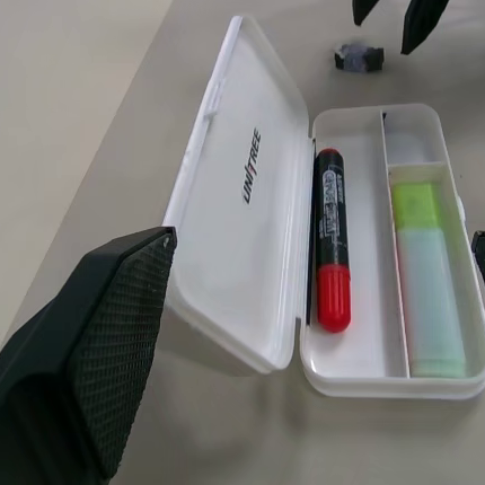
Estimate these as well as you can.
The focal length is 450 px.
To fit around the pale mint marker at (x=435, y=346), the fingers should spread 2.7 cm.
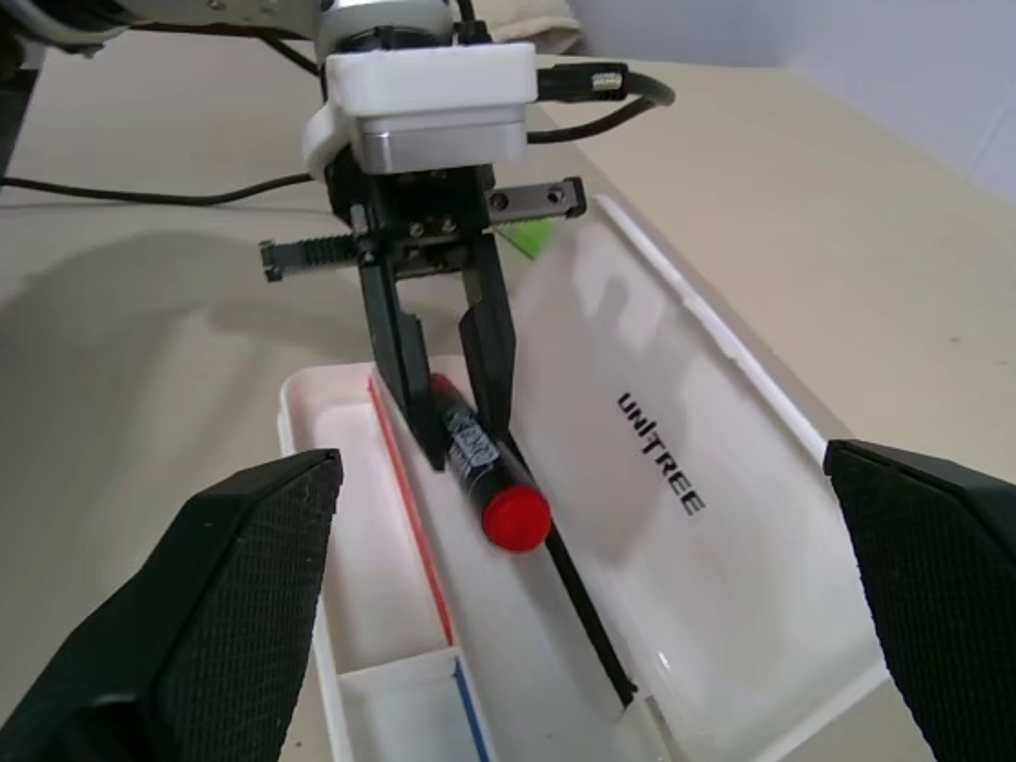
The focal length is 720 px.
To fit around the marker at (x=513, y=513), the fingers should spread 1.8 cm.
